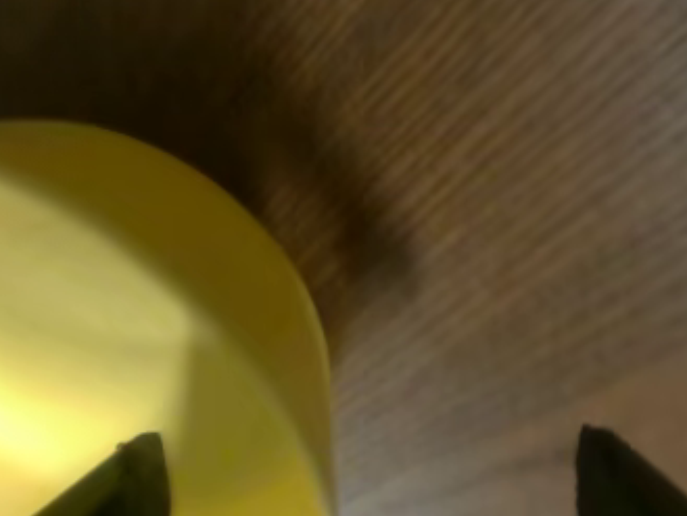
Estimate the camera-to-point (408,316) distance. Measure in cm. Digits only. 13.1
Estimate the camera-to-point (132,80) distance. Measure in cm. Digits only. 11.8
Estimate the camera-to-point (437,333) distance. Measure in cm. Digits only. 13.1
